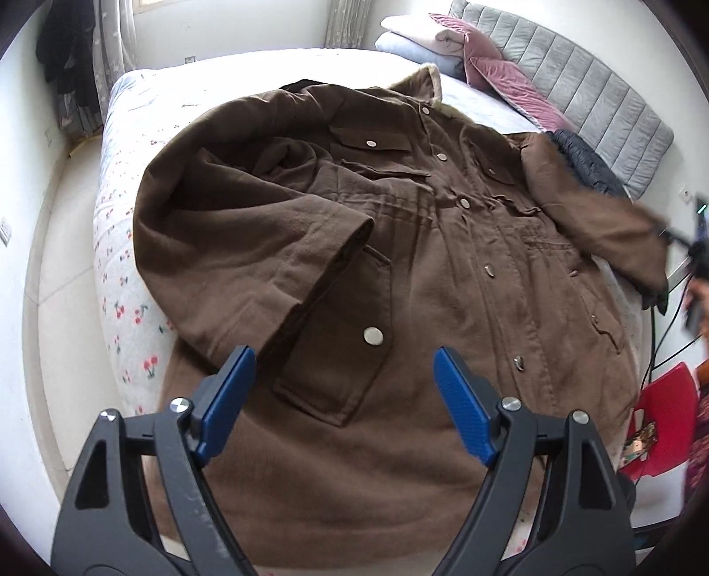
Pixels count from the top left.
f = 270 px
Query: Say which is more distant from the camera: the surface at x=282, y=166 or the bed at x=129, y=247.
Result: The surface at x=282, y=166
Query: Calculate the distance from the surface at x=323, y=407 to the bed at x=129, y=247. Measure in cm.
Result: 22.2 cm
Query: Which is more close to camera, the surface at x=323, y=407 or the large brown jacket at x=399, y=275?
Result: The surface at x=323, y=407
